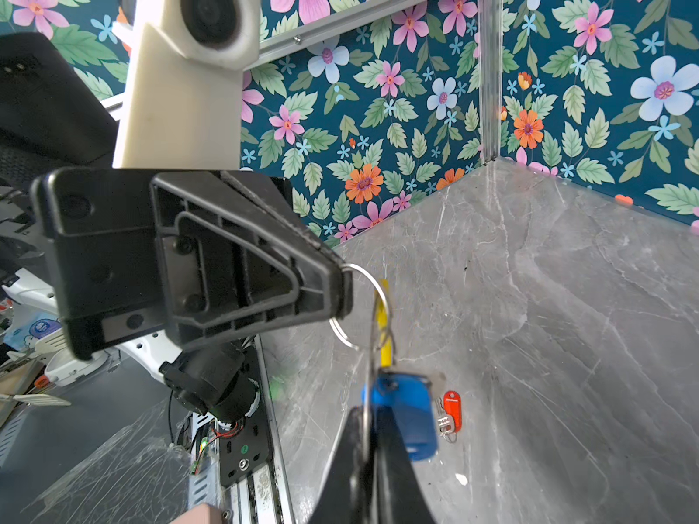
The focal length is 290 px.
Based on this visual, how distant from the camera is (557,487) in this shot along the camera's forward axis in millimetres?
294

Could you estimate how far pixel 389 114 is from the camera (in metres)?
0.673

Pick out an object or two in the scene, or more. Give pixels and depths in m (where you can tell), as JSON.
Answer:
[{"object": "blue key", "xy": [407, 417]}, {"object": "table", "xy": [566, 318], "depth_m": 0.409}, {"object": "ring", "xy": [382, 318]}]

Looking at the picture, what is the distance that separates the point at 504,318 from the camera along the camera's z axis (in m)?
0.441

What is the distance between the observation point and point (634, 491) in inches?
10.73

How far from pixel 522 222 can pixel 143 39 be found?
624 millimetres

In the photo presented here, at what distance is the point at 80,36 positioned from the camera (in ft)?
1.484

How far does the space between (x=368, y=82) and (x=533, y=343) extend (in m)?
0.563

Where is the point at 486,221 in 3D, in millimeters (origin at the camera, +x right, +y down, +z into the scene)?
(294, -82, 603)

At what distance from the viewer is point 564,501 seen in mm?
286

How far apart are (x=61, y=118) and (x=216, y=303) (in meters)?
0.124

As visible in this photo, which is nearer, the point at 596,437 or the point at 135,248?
the point at 135,248

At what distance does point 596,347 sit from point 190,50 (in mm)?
495

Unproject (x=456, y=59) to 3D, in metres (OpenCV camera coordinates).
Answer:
(0.253, -0.447, 0.663)

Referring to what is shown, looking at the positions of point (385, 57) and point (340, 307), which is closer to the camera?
point (340, 307)

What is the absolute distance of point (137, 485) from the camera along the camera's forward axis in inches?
17.55

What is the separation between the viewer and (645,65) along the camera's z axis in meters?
0.426

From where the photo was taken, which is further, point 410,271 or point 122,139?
point 410,271
